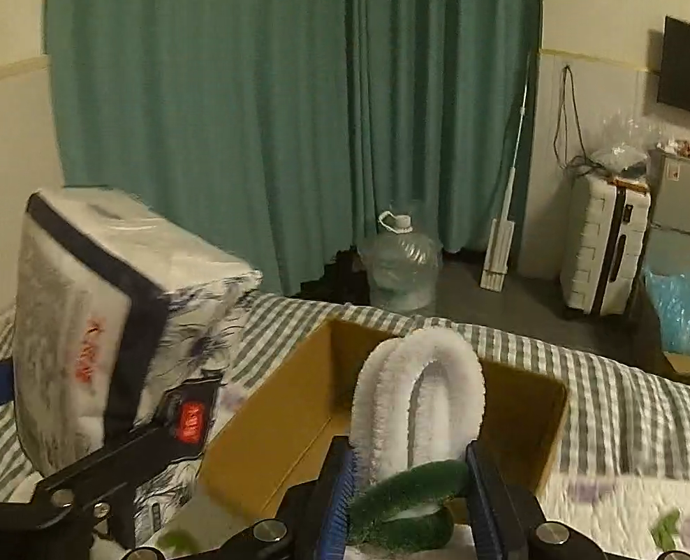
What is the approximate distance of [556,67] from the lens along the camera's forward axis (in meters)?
1.606

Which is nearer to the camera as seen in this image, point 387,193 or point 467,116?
point 467,116

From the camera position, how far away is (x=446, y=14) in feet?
5.732

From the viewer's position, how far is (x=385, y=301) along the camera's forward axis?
1667 mm

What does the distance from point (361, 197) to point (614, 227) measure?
127.6cm

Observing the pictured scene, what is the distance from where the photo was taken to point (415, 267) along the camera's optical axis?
5.245 ft

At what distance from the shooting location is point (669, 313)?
1.141 meters

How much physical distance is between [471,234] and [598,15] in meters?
1.320

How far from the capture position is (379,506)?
96mm

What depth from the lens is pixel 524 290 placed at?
1.935 metres

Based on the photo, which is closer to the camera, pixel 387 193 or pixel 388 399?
pixel 388 399

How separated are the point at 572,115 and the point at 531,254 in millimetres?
737

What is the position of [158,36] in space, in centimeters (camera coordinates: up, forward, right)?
(67.4, 96.3, -52.8)

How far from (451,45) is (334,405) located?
1922 millimetres

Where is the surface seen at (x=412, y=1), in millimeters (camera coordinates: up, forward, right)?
(1381, 1772, 264)

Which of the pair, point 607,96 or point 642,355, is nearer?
point 642,355

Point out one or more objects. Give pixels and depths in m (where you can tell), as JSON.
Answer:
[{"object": "grey checked sheet", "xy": [656, 401], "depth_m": 0.389}, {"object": "open cardboard box", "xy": [285, 429], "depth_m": 0.352}, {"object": "water jug", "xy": [400, 267]}, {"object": "flowered quilt", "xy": [656, 540], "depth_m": 0.238}, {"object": "suitcase", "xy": [603, 262], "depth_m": 1.496}]

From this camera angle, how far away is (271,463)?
33.5 cm
